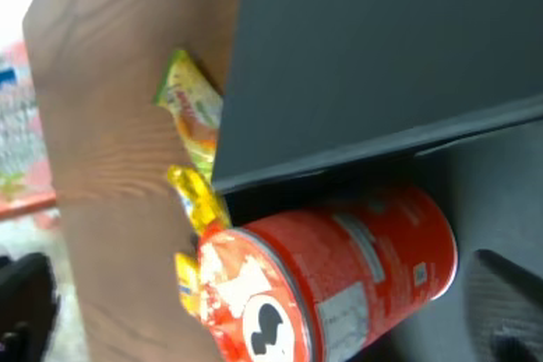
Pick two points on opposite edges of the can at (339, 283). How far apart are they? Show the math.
True size ~ 12.3 cm
Opposite edges: (201, 318), (457, 254)
Apparent size = sqrt((457 - 201)**2 + (318 - 254)**2) = 264 px
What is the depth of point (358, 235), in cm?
18.7
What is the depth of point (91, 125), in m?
0.624
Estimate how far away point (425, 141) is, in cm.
14.1
